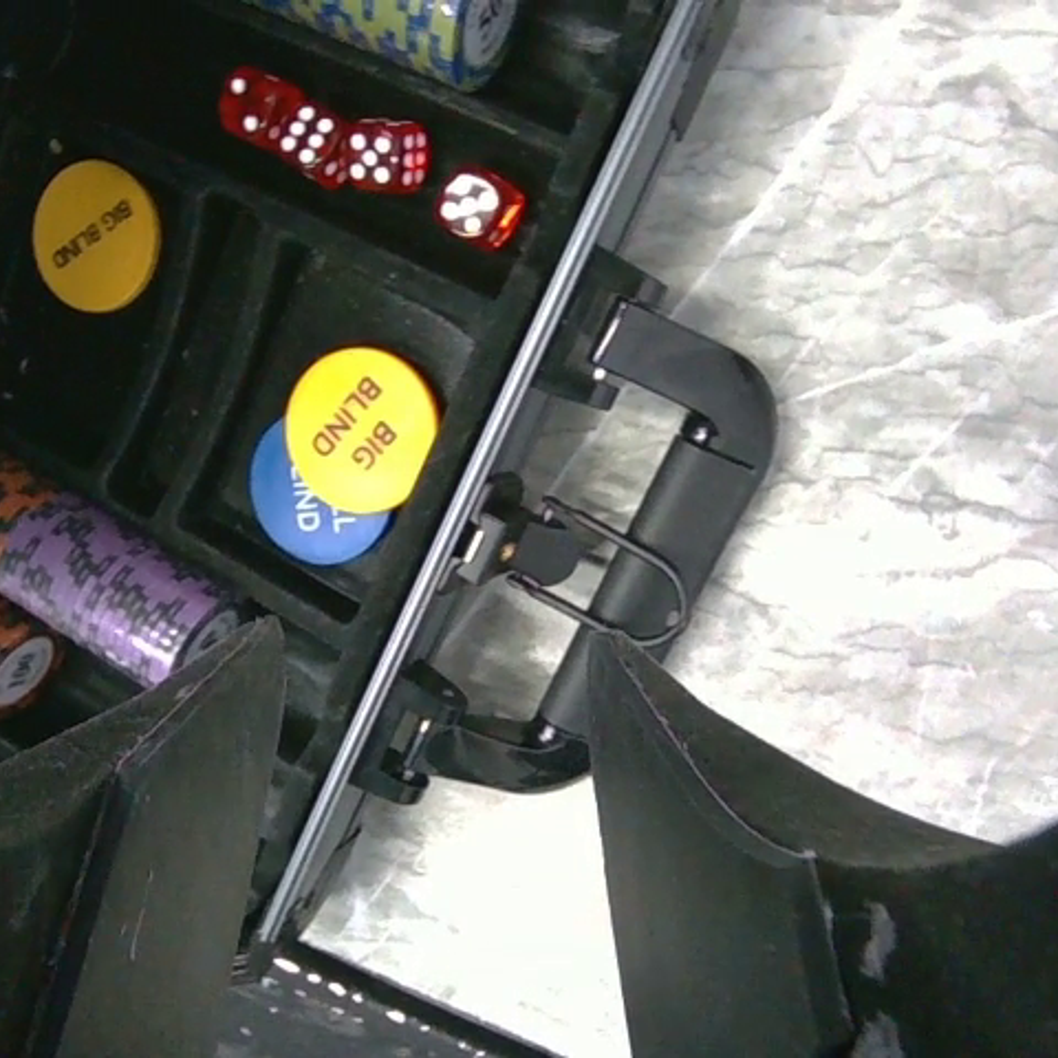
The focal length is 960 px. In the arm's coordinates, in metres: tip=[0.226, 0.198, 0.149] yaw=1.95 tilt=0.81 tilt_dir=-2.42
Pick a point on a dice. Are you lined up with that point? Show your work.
Dice: pixel (479, 203)
Where the gripper would land if lowered vertically: (610, 537)
Gap right in the picture: about -0.031 m
Gap up in the picture: about 0.091 m
Picture right, in the arm's axes = (cos(yaw), sin(yaw)) = (cos(1.95), sin(1.95)) = (-0.370, 0.929)
Picture up, in the arm's axes = (-sin(yaw), cos(yaw)) = (-0.929, -0.370)
Move = gap right * picture right + gap up * picture up = -0.031 * (-0.370, 0.929) + 0.091 * (-0.929, -0.370) = (-0.073, -0.062) m
New position = tip + move = (0.226, 0.198) + (-0.073, -0.062) = (0.153, 0.136) m
Length of the move = sqrt((-0.073)^2 + (-0.062)^2) = 0.096 m
Lined up (within 0.02 m)? 0.096 >= 0.02, so no
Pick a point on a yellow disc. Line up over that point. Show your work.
Yellow disc: pixel (95, 214)
Where the gripper would land if lowered vertically: (610, 537)
Gap right in the picture: about -0.165 m
Gap up in the picture: about 0.100 m
Picture right, in the arm's axes = (cos(yaw), sin(yaw)) = (cos(1.95), sin(1.95)) = (-0.370, 0.929)
Picture up, in the arm's axes = (-sin(yaw), cos(yaw)) = (-0.929, -0.370)
Move = gap right * picture right + gap up * picture up = -0.165 * (-0.370, 0.929) + 0.100 * (-0.929, -0.370) = (-0.032, -0.190) m
New position = tip + move = (0.226, 0.198) + (-0.032, -0.190) = (0.194, 0.008) m
Length of the move = sqrt((-0.032)^2 + (-0.190)^2) = 0.193 m
Already lined up (within 0.02 m)? 0.193 >= 0.02, so no
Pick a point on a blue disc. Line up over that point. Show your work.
Blue disc: pixel (322, 534)
Where the gripper would land if lowered vertically: (610, 537)
Gap right in the picture: about -0.087 m
Gap up in the picture: about -0.001 m
Picture right, in the arm's axes = (cos(yaw), sin(yaw)) = (cos(1.95), sin(1.95)) = (-0.370, 0.929)
Picture up, in the arm's axes = (-sin(yaw), cos(yaw)) = (-0.929, -0.370)
Move = gap right * picture right + gap up * picture up = -0.087 * (-0.370, 0.929) + (-0.001) * (-0.929, -0.370) = (0.033, -0.080) m
New position = tip + move = (0.226, 0.198) + (0.033, -0.080) = (0.259, 0.118) m
Length of the move = sqrt(0.033^2 + (-0.080)^2) = 0.087 m
Already lined up (within 0.02 m)? 0.087 >= 0.02, so no
